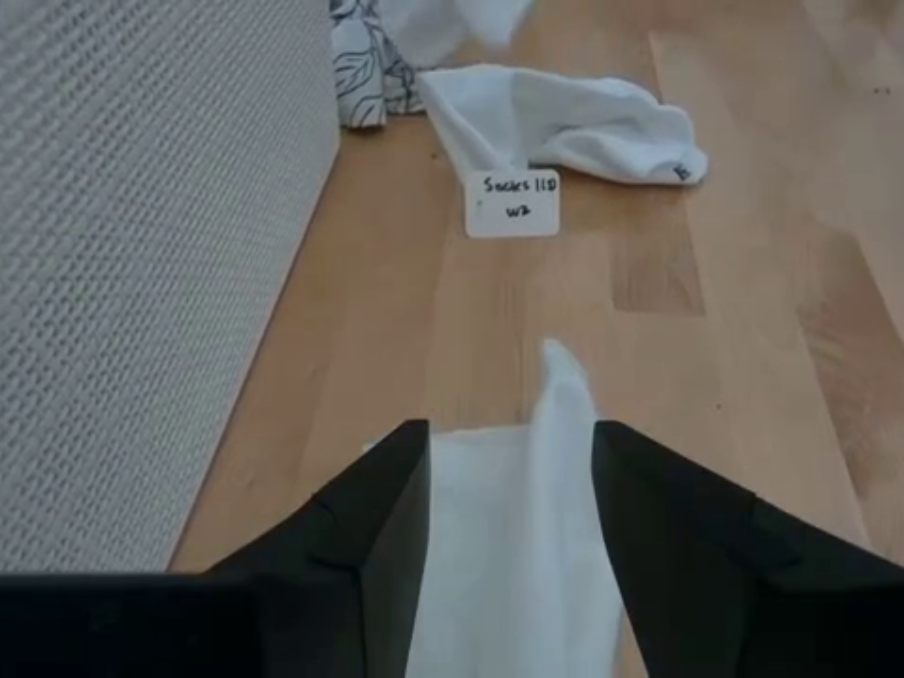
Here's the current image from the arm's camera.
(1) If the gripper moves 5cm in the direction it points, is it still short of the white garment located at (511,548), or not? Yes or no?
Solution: yes
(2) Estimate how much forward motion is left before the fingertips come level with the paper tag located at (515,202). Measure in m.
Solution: 0.228m in the pointing direction.
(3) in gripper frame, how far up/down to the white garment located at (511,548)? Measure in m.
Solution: It's 0.078m down.
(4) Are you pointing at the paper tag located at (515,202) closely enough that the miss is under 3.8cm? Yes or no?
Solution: yes
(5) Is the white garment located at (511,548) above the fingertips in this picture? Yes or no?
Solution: No.
